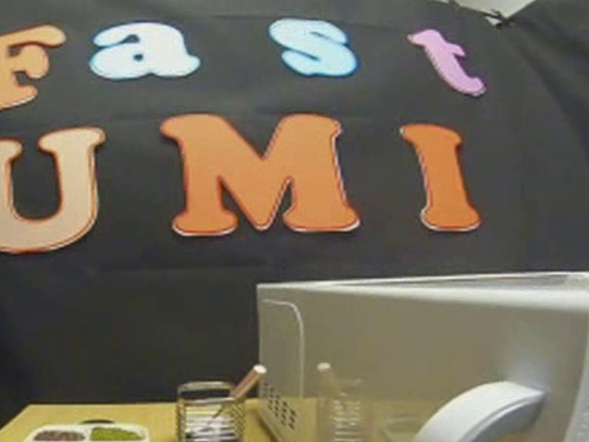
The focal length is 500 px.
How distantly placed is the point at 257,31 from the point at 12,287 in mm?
862

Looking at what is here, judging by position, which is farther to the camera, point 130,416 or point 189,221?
point 189,221

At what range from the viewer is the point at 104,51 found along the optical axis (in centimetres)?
98.0

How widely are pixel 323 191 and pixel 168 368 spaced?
0.506 metres

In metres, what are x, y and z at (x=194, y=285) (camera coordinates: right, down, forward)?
(-0.193, 0.141, 0.914)

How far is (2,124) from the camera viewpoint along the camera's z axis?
89.9cm

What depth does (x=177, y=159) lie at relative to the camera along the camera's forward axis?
0.945 metres

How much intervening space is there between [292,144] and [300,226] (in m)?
0.192

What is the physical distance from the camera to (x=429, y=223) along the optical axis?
997 millimetres

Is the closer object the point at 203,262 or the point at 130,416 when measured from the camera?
the point at 130,416

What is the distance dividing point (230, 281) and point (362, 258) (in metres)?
0.274

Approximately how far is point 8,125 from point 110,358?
0.609 meters

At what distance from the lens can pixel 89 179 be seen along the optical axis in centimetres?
88.7

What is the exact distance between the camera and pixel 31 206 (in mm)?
853

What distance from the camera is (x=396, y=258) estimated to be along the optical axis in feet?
3.223

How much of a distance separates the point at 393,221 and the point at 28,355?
0.807 metres

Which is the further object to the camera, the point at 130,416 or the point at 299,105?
the point at 299,105

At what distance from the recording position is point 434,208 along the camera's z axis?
39.47 inches

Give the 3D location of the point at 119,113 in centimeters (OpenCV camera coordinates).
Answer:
(-33.8, -25.8, 94.4)

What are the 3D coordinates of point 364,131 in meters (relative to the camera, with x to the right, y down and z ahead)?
(0.167, -0.215, 1.052)

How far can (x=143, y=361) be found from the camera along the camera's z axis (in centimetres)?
87.1
